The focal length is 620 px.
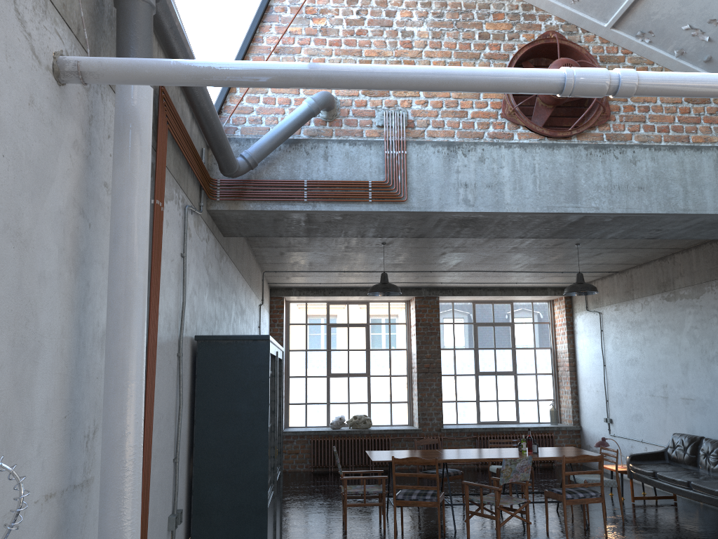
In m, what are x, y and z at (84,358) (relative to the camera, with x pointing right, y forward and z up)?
(-1.12, 2.53, -0.36)

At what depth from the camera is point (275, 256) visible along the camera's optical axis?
397 inches

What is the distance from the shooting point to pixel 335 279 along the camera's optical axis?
12591 mm

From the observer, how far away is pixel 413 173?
563 centimetres

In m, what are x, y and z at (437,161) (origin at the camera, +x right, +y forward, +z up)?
(0.71, 5.67, 0.99)

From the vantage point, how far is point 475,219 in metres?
5.88

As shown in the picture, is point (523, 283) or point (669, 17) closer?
point (669, 17)

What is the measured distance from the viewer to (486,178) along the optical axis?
5.68 m

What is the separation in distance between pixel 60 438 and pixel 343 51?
15.1 feet

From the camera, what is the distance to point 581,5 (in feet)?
19.3

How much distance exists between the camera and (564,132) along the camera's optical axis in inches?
231

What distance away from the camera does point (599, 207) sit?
5.71 meters

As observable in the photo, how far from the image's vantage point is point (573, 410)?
45.2ft

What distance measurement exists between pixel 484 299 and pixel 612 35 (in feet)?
29.6

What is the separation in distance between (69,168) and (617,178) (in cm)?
490

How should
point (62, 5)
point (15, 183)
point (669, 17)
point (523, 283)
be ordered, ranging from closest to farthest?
point (15, 183), point (62, 5), point (669, 17), point (523, 283)

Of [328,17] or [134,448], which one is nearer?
[134,448]

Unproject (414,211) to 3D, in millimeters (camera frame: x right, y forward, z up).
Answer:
(494, 5579, 519)

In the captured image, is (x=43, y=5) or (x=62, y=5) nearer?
(x=43, y=5)

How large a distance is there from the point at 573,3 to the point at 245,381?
4589 mm

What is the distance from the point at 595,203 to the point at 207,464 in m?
4.04

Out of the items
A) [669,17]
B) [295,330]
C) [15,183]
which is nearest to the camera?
[15,183]

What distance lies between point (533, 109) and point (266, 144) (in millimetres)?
2737
